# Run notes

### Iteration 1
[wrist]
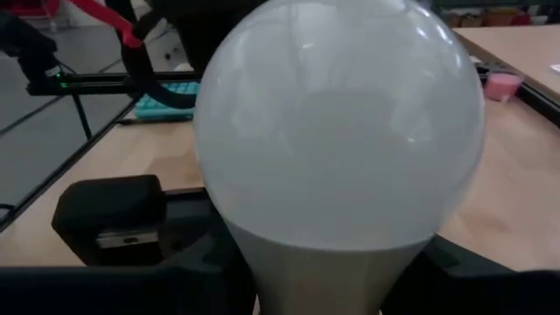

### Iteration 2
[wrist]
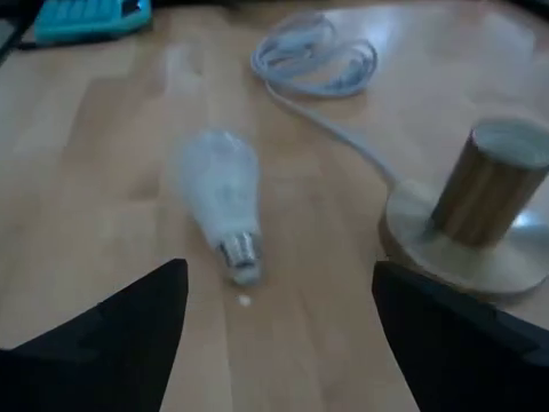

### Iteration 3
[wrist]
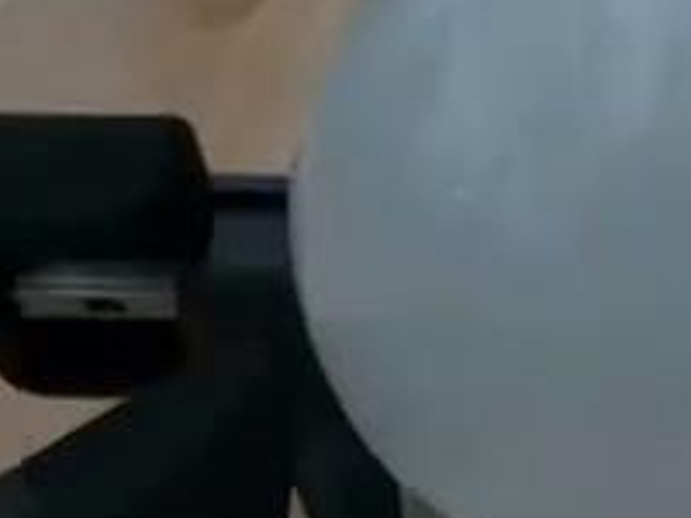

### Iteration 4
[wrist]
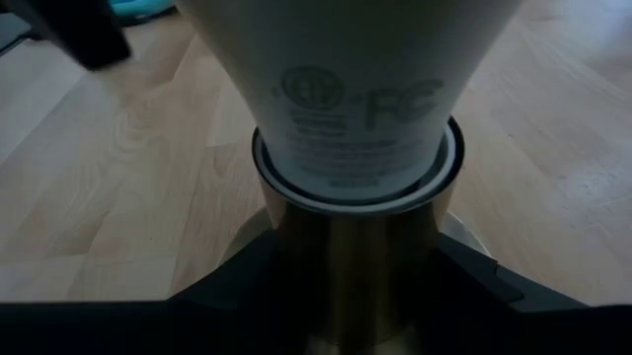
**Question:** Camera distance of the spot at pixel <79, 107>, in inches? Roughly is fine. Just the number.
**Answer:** 9

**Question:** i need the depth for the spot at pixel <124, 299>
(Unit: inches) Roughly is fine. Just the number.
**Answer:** 5

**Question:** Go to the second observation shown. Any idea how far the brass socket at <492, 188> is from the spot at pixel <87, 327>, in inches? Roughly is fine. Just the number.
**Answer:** 8

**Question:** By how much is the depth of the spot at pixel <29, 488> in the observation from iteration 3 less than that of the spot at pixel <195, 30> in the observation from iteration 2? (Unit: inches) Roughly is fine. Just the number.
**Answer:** 17

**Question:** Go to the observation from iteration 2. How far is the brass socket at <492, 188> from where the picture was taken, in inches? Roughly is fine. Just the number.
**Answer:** 8

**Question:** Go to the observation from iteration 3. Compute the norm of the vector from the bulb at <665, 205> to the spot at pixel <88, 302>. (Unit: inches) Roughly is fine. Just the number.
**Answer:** 5

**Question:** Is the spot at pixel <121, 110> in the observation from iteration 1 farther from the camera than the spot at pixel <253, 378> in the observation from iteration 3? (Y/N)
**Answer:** Y.

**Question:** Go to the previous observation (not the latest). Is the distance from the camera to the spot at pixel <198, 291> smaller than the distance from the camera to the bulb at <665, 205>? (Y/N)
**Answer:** N.

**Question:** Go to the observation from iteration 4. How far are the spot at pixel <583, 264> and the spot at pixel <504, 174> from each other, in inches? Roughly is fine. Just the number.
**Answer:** 2

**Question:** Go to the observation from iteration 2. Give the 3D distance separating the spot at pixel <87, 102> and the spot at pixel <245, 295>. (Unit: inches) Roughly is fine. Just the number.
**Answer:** 11

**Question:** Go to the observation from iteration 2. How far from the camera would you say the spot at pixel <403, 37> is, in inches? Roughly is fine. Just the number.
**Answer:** 19

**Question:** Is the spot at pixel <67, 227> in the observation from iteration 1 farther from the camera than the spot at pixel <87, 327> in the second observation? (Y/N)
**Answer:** Y.

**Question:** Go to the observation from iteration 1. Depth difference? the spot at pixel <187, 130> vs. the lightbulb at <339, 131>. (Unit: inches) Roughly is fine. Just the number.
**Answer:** 17

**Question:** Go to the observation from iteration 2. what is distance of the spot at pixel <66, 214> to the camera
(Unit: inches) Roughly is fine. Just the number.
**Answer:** 10

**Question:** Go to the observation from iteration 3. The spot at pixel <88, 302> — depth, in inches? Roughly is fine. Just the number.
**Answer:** 7

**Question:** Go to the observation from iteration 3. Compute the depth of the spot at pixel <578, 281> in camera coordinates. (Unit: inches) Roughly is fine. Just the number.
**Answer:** 3

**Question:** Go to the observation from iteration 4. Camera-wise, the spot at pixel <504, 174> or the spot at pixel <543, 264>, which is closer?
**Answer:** spot at pixel <543, 264>

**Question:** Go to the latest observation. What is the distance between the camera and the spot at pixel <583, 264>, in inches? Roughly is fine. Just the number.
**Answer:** 5

